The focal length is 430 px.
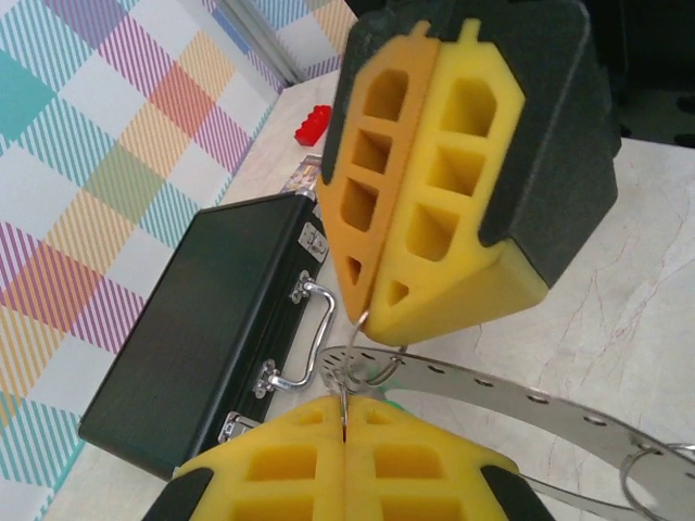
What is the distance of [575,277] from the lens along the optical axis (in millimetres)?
306

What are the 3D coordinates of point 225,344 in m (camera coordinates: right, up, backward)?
(-0.104, -0.074, -0.382)

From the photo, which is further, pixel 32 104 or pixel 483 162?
pixel 32 104

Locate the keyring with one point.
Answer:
(623, 478)

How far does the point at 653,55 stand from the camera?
8.7 centimetres

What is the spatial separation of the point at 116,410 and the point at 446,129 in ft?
1.479

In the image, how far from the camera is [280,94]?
2.835 feet

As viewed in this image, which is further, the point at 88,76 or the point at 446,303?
the point at 88,76

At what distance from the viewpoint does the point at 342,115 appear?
0.097 metres

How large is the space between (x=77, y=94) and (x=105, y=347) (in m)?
0.351

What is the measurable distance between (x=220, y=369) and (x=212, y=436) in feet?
0.179

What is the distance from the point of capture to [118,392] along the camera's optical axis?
434 mm

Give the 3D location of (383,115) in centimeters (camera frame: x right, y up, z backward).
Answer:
(1.0, 3.3, -9.6)

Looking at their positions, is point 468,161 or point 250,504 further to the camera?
point 468,161

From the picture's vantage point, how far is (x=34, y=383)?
0.530 m

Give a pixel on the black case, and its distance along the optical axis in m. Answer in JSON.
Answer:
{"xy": [196, 326], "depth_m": 0.424}

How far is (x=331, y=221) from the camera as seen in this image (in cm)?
10.0

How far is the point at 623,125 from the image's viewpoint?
4.21 inches

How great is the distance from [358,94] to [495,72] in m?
0.031
